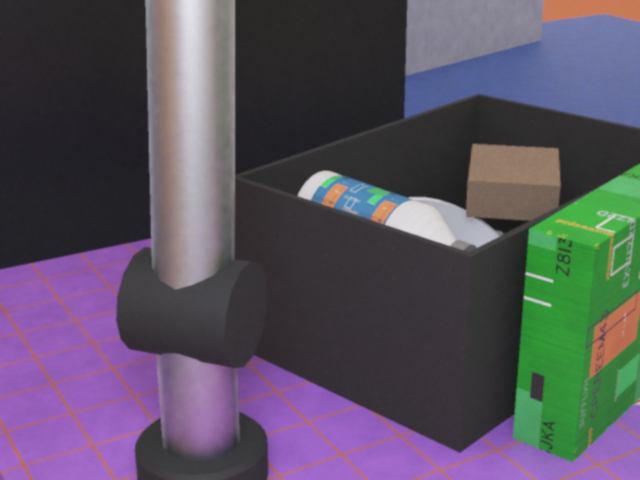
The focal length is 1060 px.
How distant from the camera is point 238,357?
0.74 m

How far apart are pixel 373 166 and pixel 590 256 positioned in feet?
1.17

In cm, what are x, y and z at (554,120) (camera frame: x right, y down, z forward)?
(25.0, -12.7, 113.0)

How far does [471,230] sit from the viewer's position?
1.04 metres

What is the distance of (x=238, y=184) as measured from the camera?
0.93 metres

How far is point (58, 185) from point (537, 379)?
825mm

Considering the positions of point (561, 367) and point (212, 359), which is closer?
point (212, 359)

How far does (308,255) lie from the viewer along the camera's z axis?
89.7 cm

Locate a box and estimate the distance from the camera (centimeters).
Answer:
(512,182), 99.8 centimeters

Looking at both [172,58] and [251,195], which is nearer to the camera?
[172,58]

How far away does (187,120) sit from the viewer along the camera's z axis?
2.252 feet

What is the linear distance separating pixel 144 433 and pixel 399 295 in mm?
224

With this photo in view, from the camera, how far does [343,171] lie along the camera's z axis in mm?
1045

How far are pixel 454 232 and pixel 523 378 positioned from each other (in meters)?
0.24

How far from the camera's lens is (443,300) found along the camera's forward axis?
0.81 meters

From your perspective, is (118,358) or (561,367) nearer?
(561,367)

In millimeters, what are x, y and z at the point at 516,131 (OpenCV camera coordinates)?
(216, -119, 1167)

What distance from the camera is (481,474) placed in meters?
0.82
